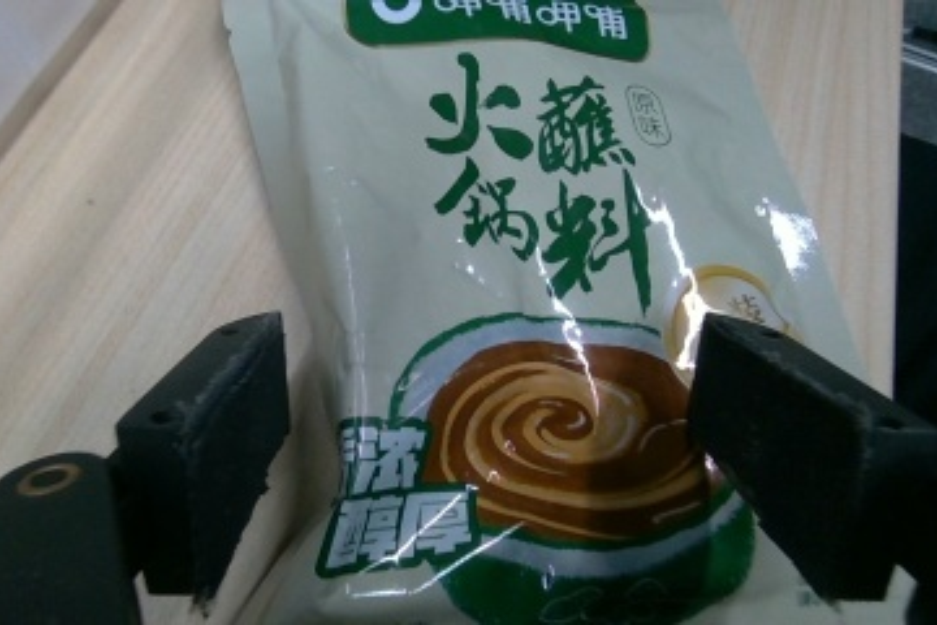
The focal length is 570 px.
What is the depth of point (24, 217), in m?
0.115
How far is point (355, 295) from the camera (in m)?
0.099
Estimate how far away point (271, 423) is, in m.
0.084
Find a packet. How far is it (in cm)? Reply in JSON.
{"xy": [534, 199], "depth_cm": 11.3}
